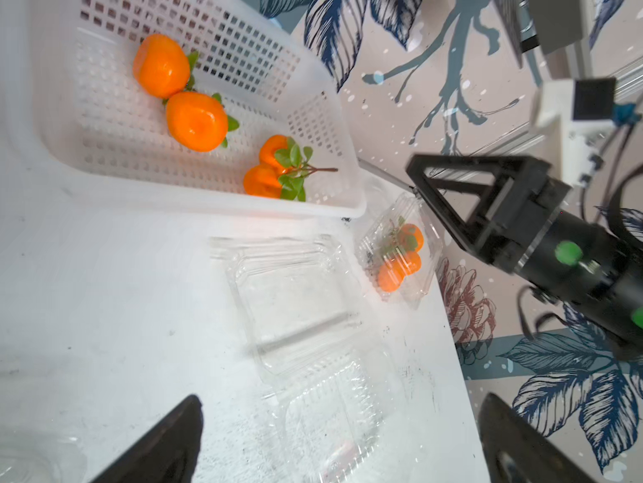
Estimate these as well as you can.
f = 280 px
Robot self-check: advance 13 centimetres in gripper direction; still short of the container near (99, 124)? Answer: Yep.
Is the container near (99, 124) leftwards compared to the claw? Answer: Yep.
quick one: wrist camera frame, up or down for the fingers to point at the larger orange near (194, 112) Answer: Up.
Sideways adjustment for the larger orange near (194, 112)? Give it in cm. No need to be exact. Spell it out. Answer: Left: sixteen centimetres.
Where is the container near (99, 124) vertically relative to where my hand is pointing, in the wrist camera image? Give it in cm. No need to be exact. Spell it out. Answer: Up: six centimetres.
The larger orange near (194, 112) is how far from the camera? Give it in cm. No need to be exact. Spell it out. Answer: Thirty-one centimetres.
